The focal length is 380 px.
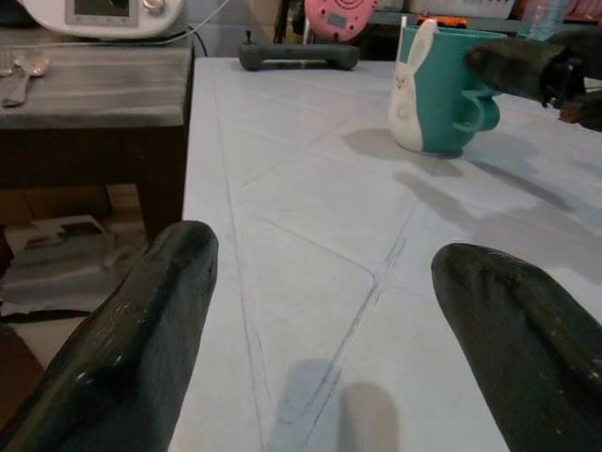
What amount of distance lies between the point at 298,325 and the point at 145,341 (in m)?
0.105

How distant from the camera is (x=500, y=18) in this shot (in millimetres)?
782

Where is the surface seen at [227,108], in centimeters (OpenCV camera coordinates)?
(-8.5, -12.8, 42.2)

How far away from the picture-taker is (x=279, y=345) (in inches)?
5.92

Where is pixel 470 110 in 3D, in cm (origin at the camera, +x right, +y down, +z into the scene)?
(13.0, -8.9, 29.5)

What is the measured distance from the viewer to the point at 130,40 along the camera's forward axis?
70.5 centimetres

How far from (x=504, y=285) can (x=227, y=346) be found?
10.7 cm

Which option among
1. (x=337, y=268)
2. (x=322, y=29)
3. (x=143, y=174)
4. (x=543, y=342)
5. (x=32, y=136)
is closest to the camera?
(x=543, y=342)

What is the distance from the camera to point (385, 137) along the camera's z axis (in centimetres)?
36.9

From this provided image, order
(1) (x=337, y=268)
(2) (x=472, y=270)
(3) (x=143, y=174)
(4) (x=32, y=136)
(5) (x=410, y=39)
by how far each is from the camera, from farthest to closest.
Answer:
1. (3) (x=143, y=174)
2. (4) (x=32, y=136)
3. (5) (x=410, y=39)
4. (1) (x=337, y=268)
5. (2) (x=472, y=270)

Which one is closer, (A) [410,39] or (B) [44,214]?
(A) [410,39]

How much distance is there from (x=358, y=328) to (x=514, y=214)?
158mm

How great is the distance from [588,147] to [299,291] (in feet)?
1.225

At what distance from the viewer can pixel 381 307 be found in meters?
0.171

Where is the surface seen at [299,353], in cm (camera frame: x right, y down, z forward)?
(-0.2, 5.0, 14.8)

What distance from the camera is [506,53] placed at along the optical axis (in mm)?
230

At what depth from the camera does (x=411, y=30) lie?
0.297 meters

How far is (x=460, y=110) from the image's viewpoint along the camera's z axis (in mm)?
297

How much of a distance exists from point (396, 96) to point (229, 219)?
192 mm

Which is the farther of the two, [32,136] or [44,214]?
[44,214]

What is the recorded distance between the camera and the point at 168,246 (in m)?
0.083

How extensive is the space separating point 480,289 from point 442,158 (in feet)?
0.880
